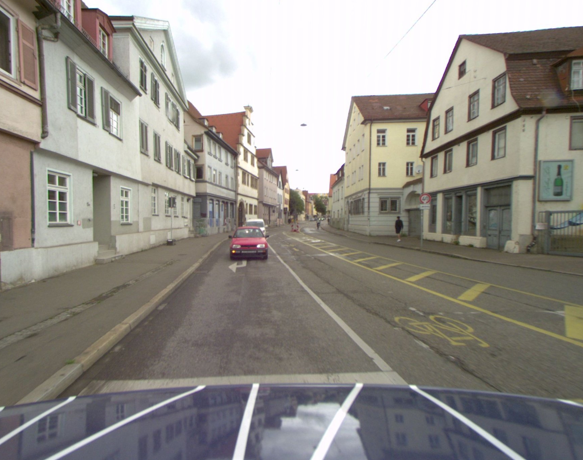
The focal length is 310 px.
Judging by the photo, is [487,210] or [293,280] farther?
[487,210]

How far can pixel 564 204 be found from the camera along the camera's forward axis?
1569 cm

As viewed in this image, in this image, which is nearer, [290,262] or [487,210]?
[290,262]

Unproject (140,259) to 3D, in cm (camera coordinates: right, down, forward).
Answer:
(-675, 128, 1279)

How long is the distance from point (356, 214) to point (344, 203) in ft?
26.0

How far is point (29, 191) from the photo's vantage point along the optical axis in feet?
23.4

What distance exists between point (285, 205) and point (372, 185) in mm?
44214

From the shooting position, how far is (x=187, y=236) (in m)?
24.0

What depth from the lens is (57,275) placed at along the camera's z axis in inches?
321

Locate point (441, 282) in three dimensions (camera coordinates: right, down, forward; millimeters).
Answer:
(4217, 1518, 9410)

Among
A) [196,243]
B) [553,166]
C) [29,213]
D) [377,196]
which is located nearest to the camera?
[29,213]

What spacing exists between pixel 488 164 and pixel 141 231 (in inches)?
737

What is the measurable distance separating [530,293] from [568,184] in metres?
10.6

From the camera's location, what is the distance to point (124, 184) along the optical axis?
12788 mm

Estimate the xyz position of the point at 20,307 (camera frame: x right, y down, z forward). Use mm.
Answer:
(-5632, 1602, 5698)

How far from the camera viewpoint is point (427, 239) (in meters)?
24.8

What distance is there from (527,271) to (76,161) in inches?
642

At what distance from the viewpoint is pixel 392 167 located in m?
30.0

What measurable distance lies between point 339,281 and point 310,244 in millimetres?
13574

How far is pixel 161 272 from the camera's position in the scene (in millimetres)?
10156

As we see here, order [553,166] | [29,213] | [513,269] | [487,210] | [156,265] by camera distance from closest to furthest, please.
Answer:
[29,213] < [156,265] < [513,269] < [553,166] < [487,210]

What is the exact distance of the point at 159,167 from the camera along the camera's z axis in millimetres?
17013

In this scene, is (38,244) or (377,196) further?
(377,196)
